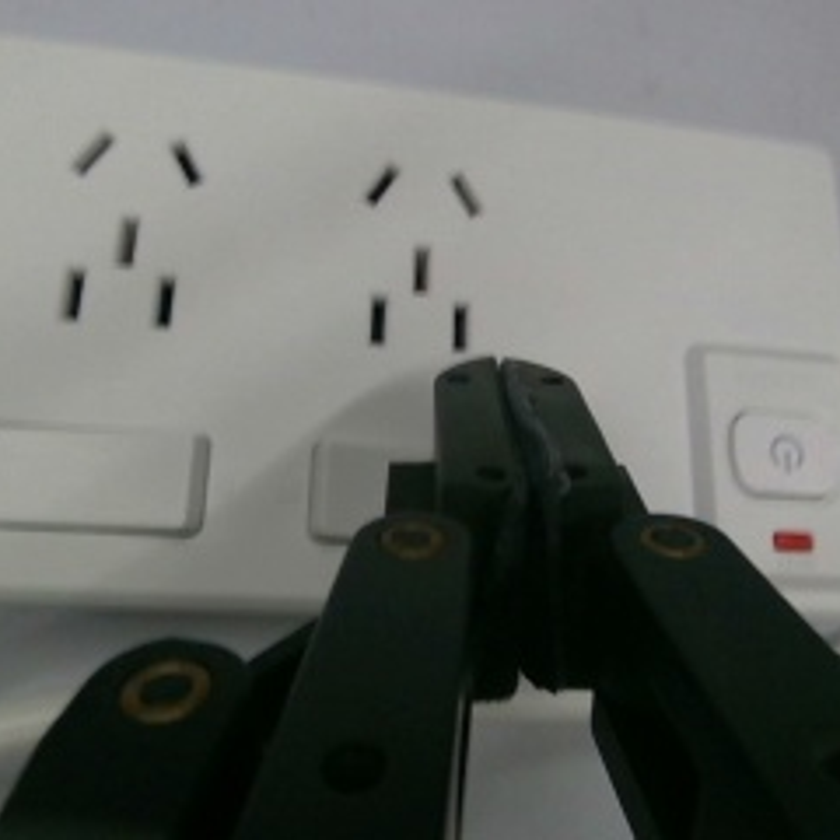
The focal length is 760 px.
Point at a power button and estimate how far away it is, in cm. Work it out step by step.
Pixel: (785, 453)
Opposite edges: (783, 494), (790, 417)
Span in pixels = sqrt((790 - 783)**2 + (494 - 417)**2) = 77 px
Physical span ~ 1.2 cm
Distance from the camera = focal length * physical span / span in pixels = 760 * 1.2 / 77 = 11.8 cm
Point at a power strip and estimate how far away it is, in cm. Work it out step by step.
Pixel: (106, 278)
Opposite edges: (286, 606), (302, 77)
Span in pixels = sqrt((302 - 286)**2 + (606 - 77)**2) = 529 px
Physical span ~ 8.2 cm
Distance from the camera = focal length * physical span / span in pixels = 760 * 8.2 / 529 = 11.8 cm
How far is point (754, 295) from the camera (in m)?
0.126
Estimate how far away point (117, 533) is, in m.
0.101
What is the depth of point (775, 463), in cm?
11.8
